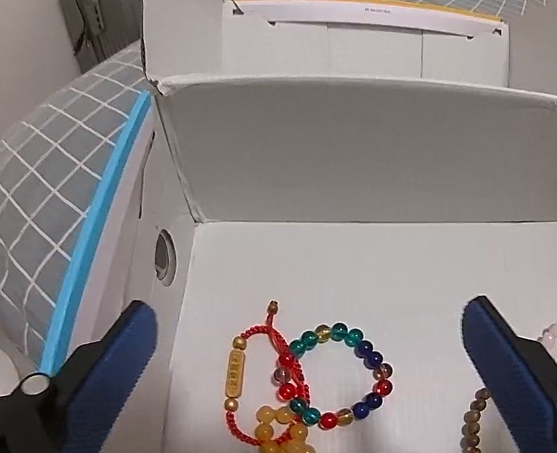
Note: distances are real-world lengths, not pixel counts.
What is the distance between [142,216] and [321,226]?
0.439ft

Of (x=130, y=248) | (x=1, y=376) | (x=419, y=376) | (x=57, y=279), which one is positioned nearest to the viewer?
(x=130, y=248)

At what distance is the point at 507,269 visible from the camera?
24.5cm

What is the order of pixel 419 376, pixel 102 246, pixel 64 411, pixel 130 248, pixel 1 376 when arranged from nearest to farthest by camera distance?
1. pixel 64 411
2. pixel 102 246
3. pixel 130 248
4. pixel 419 376
5. pixel 1 376

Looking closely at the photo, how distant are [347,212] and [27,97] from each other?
0.79 meters

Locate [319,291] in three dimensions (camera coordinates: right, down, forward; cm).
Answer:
(2.6, 4.2, 24.7)

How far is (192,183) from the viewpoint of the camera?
250mm

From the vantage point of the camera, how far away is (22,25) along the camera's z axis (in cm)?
59.2

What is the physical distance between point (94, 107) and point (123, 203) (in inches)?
11.17

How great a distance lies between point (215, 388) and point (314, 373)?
5.9 centimetres

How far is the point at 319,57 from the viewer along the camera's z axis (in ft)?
1.27

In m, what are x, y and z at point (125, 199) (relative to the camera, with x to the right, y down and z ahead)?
(-0.068, -0.011, 0.162)

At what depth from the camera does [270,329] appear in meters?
0.23

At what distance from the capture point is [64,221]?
289 mm

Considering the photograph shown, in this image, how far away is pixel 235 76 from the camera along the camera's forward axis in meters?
0.19

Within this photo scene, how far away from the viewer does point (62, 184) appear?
1.028 ft

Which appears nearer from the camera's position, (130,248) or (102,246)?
(102,246)

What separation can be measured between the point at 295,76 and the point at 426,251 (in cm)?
15.4

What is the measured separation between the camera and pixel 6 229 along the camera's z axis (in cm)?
29.1

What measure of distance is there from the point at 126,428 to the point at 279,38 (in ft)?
1.26

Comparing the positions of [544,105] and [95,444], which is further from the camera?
[544,105]

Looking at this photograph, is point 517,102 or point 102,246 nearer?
point 102,246

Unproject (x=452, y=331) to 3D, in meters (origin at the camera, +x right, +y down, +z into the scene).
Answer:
(0.110, 0.069, 0.223)
